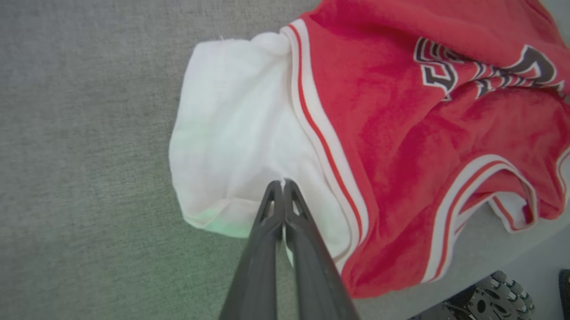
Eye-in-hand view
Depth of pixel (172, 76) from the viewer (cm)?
11cm
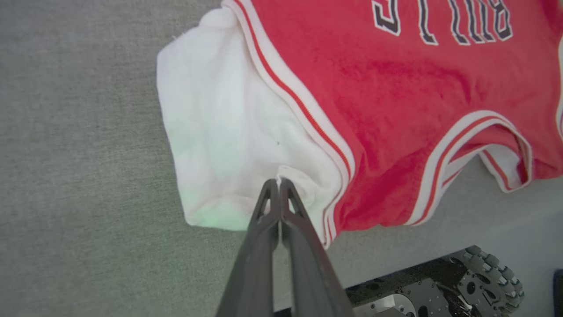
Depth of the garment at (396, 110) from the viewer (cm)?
14cm
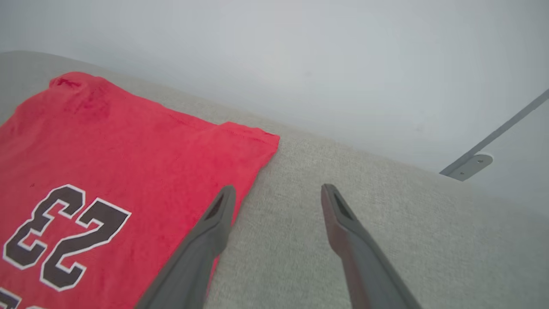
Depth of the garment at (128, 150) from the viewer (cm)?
25cm
